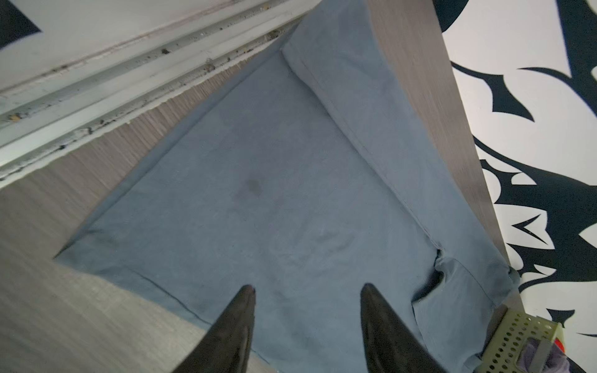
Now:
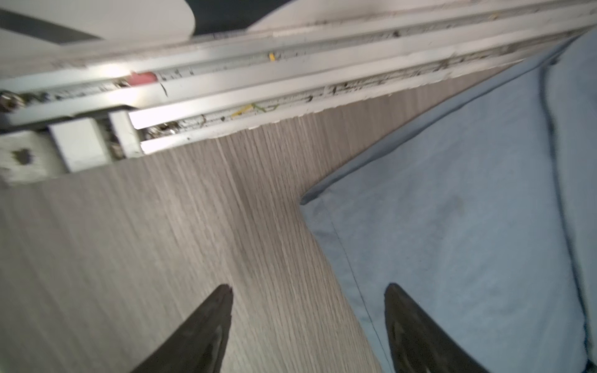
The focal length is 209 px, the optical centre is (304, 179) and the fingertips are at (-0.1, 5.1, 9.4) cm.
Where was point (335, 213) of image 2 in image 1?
[108, 248]
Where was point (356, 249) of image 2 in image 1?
[157, 267]
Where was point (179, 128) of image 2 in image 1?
out of view
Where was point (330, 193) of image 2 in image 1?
[91, 235]
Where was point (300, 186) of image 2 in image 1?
[56, 240]
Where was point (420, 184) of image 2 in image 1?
[203, 184]
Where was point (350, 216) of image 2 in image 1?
[132, 242]
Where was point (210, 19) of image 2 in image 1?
out of view
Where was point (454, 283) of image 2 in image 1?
[282, 246]
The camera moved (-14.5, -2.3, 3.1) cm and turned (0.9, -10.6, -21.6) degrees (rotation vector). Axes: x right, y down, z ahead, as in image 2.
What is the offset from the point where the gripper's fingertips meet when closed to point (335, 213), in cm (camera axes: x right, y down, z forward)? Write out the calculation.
In image 1: (108, 248)
Lens distortion: small
Without the rotation = (108, 248) rotated by (-0.9, 10.6, 21.6) degrees = (160, 182)
Parallax in x = 160 - 335 = -175 px
Pixels from centre = 160 - 304 = -144 px
Depth = (focal length * move right - pixels from centre * move ahead) / parallax = (209 * (-14.5) - (-144) * 3.1) / (-175) = (-3030.5 - (-446.4)) / (-175) = -2584.1 / (-175) = 14.8 cm
Right of the camera ~ 2.1 cm
Down from the camera ~ 2.2 cm
From the fingertips = (right, down, depth) - fingertips = (2.1, 2.2, 14.8) - (-0.1, 5.1, 9.4) = (2.2, -2.9, 5.4) cm
Is that point where the fingertips would close? no
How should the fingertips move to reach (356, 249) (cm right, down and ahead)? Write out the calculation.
In image 1: (157, 267)
Lens distortion: small
Without the rotation = (157, 267) rotated by (-0.9, 10.6, 21.6) degrees = (188, 213)
Parallax in x = 188 - 356 = -168 px
Pixels from centre = 188 - 304 = -116 px
Depth = (focal length * move right - pixels from centre * move ahead) / parallax = (209 * (-14.5) - (-116) * 3.1) / (-168) = (-3030.5 - (-359.6)) / (-168) = -2670.9 / (-168) = 15.9 cm
Right of the camera ~ 3.9 cm
Down from the camera ~ 5.0 cm
From the fingertips = (right, down, depth) - fingertips = (3.9, 5.0, 15.9) - (-0.1, 5.1, 9.4) = (4.0, -0.1, 6.5) cm
Is that point where the fingertips would close? no
